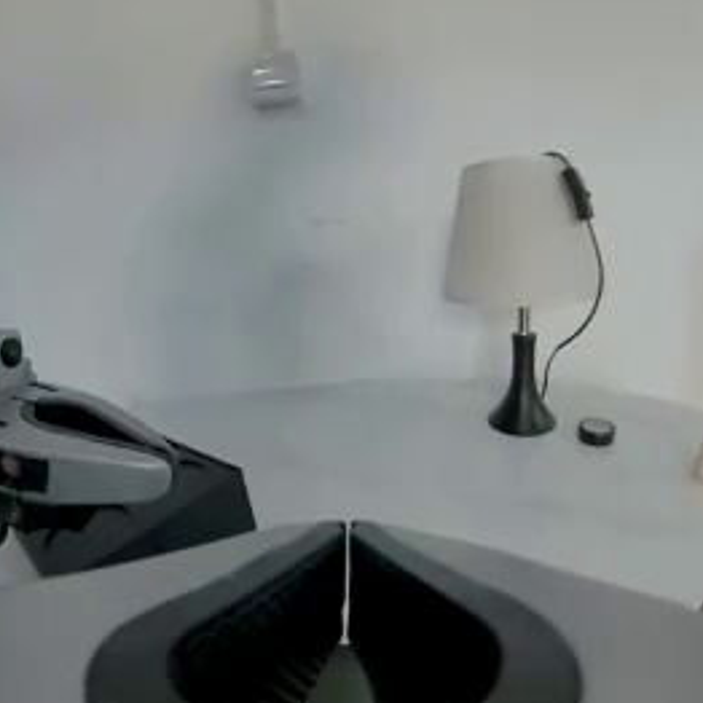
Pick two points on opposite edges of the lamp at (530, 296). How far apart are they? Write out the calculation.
Physical size ≈ 16.8 cm
Edge pixels: (446, 296), (591, 296)
Apparent size = 591 − 446 = 145 px
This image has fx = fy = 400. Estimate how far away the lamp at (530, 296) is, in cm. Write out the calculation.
Depth = focal length × physical size ÷ apparent size = 400 × 16.8 ÷ 145 = 46.3 cm
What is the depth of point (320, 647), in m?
0.09
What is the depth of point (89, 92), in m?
0.65
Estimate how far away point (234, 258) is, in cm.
73.8
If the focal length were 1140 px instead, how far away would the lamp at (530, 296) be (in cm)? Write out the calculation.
Depth = focal length × physical size ÷ apparent size = 1140 × 16.8 ÷ 145 = 132.1 cm
